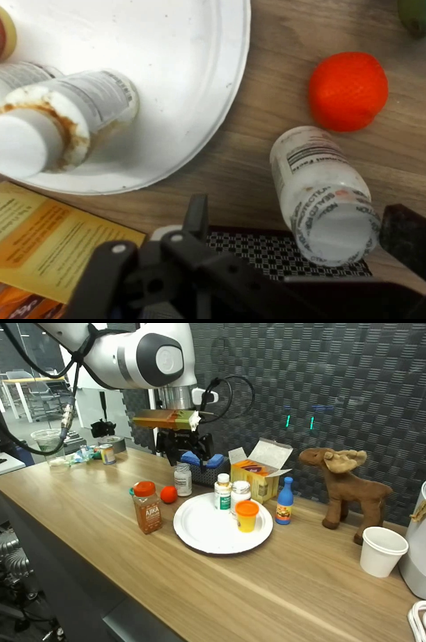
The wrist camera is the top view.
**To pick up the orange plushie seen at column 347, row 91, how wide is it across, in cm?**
Around 4.3 centimeters.

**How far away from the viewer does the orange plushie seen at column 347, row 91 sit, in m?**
Around 0.168 meters.

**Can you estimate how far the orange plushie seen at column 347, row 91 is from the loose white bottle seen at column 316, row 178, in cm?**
Around 5.1 centimeters.

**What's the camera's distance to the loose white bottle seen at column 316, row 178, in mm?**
Around 151 millimeters.

